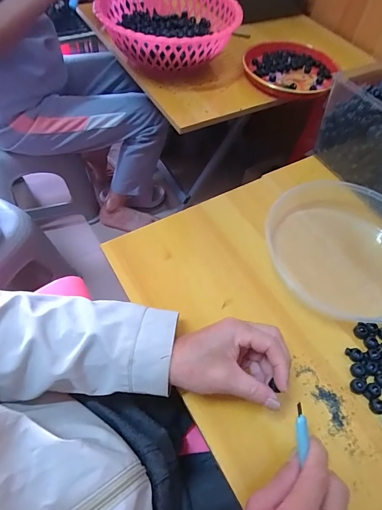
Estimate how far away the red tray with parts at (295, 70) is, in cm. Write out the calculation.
Edges: (242, 59), (332, 81)
Actual size ≈ 21.3 cm
Apparent size = √((332 − 242)² + (81 − 59)²) = 93 px
Focal length ≈ 330 px
Depth = focal length × actual size / apparent size = 330 × 21.3 / 93 = 75.6 cm
